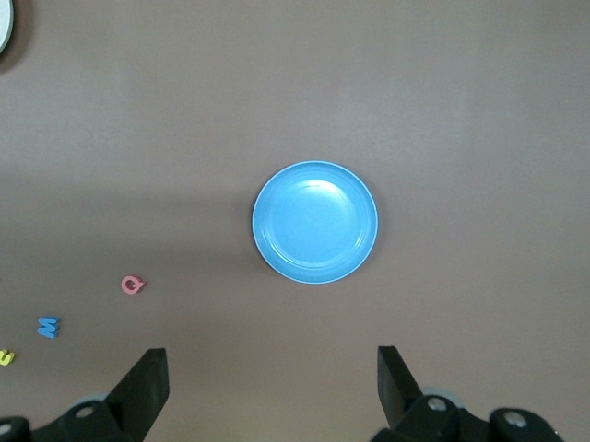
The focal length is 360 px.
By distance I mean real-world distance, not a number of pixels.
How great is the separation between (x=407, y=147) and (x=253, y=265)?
31.4 cm

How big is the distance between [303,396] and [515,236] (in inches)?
17.90

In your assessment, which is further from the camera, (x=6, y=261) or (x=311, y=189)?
(x=6, y=261)

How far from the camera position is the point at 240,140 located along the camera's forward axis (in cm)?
56.9

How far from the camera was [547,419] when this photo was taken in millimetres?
626

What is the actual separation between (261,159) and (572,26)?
49.9 centimetres

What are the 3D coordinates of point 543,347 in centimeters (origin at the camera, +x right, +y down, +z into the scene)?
(42.2, 21.4, 60.4)

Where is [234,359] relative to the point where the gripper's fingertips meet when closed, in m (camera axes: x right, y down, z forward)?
(-0.100, 0.185, 0.470)

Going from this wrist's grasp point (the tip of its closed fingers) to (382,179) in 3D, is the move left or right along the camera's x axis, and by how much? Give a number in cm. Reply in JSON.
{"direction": "right", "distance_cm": 14.6}

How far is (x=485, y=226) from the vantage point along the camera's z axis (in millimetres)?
574

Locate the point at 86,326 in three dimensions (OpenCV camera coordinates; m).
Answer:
(-0.379, 0.187, 0.636)

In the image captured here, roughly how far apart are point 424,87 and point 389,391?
0.518 meters

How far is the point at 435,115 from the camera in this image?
54.9cm

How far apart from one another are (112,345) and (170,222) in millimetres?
257

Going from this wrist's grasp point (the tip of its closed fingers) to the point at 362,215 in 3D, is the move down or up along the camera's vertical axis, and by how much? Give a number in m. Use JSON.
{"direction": "up", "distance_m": 0.072}

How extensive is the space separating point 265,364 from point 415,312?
277 mm

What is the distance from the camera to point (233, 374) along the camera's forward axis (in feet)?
2.095

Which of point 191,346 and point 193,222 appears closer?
point 193,222

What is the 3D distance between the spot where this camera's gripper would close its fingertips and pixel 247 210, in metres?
0.436

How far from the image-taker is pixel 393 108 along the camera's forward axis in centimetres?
55.0

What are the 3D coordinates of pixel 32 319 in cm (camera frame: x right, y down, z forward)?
(-47.8, 17.7, 63.8)

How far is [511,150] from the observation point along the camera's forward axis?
55.2 centimetres

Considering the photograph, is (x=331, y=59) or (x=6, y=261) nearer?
(x=331, y=59)

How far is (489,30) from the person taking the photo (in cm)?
52.5

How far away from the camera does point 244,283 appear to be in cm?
60.8
